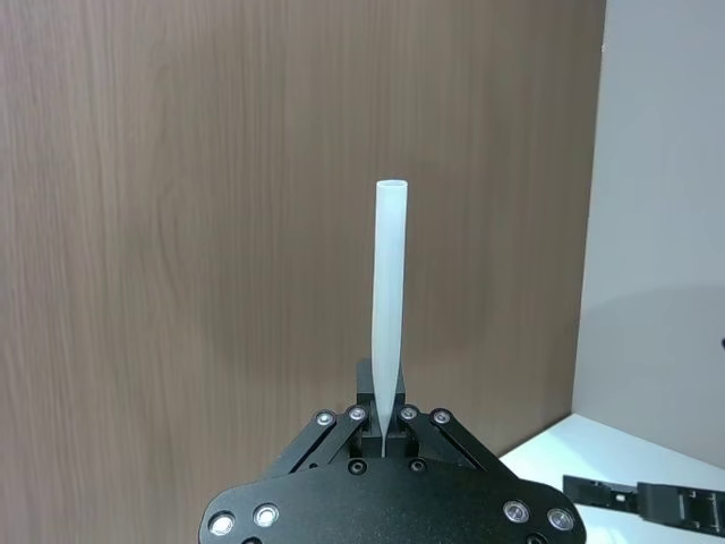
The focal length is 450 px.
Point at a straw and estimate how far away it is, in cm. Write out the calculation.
Location: (389, 295)
Endpoints: (382, 437), (392, 180)
Size in pixels = sqrt((392 - 382)^2 + (437 - 180)^2) = 257 px
Physical size ≈ 9.1 cm
Distance from the camera = focal length * physical size / size in pixels = 450 * 9.1 / 257 = 15.9 cm
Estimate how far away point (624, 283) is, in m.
0.718
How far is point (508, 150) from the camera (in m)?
0.585
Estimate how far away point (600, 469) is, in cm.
66.1
